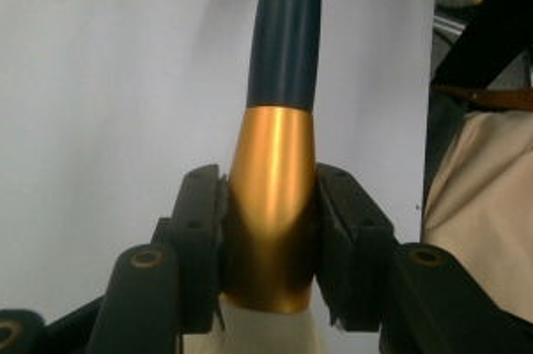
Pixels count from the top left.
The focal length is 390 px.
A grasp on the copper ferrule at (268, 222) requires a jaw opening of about 0.02 m.
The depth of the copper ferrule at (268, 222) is 0.08 m.
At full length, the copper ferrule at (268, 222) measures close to 0.04 m.
